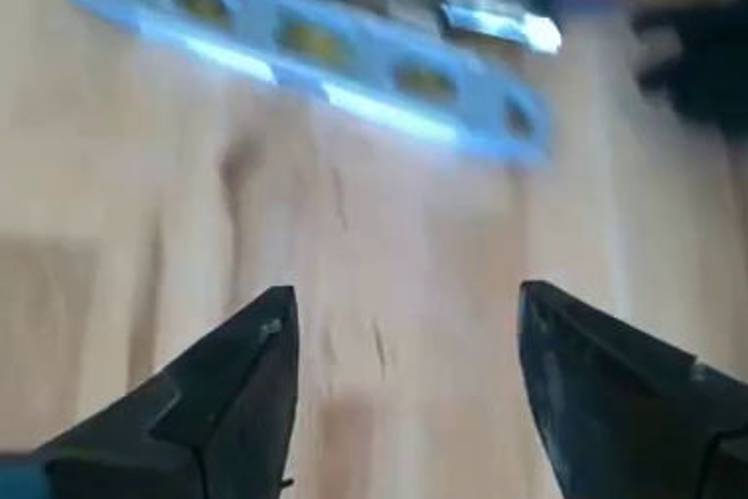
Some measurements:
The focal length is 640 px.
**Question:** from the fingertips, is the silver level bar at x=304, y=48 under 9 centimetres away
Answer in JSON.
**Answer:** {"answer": false}

